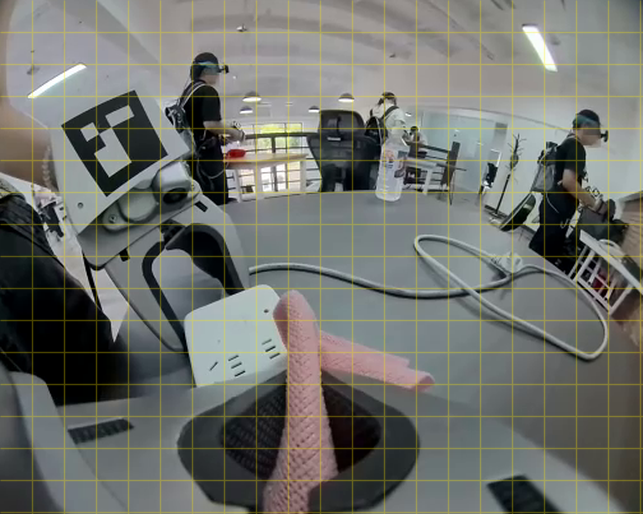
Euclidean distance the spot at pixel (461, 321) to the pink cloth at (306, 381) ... 194mm
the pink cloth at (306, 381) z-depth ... 76mm
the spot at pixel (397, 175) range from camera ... 510mm
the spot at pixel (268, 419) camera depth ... 62mm
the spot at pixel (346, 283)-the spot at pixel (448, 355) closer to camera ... The spot at pixel (448, 355)
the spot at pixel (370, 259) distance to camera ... 277mm
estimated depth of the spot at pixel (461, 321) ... 181mm
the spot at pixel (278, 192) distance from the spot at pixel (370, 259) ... 3300mm
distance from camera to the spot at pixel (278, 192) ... 3260mm
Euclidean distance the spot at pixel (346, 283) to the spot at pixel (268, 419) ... 180mm
